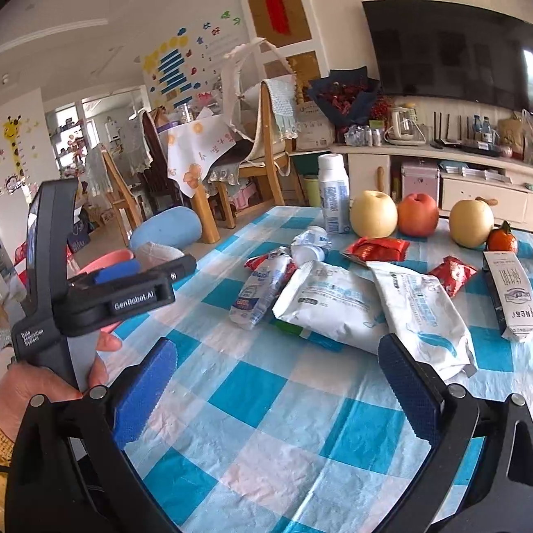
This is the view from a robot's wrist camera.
### Which way would you flick the tall white bottle at (333, 180), left or right from the camera's view, to widen its gap to the red apple?
left

### When swapping the red apple and the tall white bottle at (333, 180), which object travels toward the left of the frame: the red apple or the tall white bottle at (333, 180)?
the red apple

